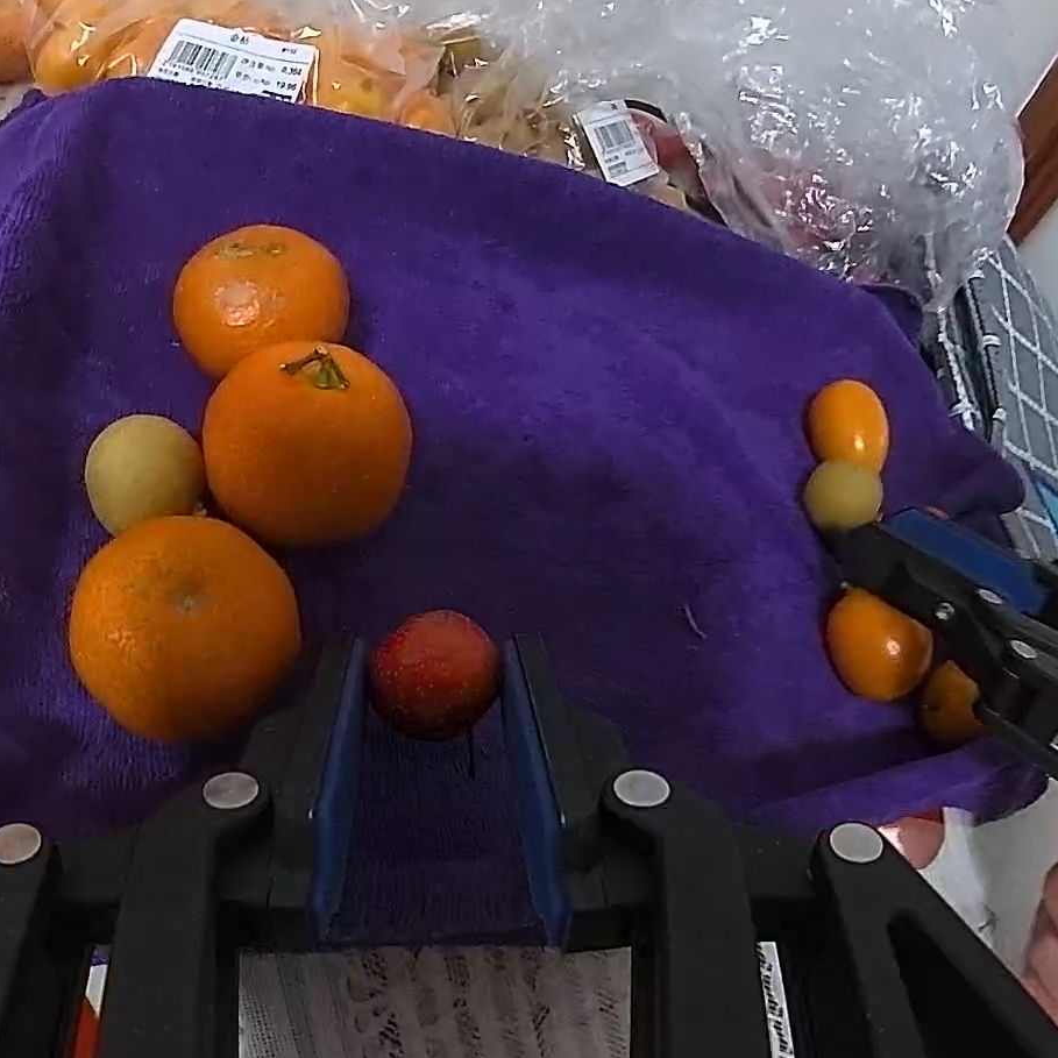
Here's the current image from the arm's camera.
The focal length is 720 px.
Q: distance between the small red fruit near (433,680) and the purple towel near (608,370)? Answer in cm. Around 14 centimetres, point to point.
For my lab report, what is the width of the small red fruit near (433,680)? Answer in cm. Somewhere near 2 centimetres.
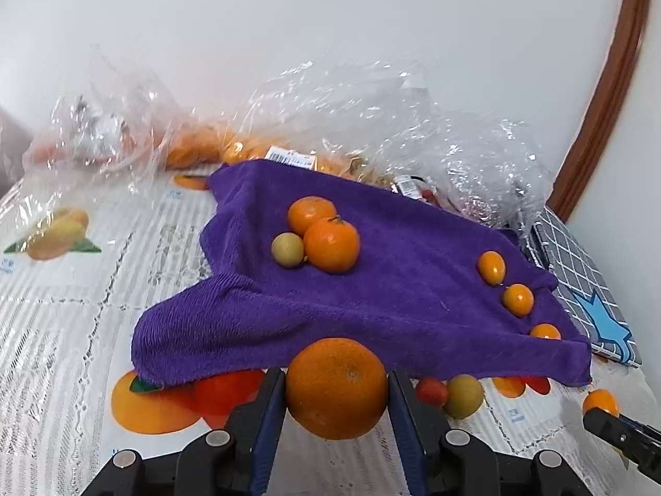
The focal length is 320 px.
Q: distance between the purple towel near (415,299) and the small brown round fruit near (288,248)? Answer in cm. Around 11 centimetres, point to point.
For my lab report, what is the width of the small brown round fruit near (288,248)? Answer in cm. Somewhere near 2 centimetres.
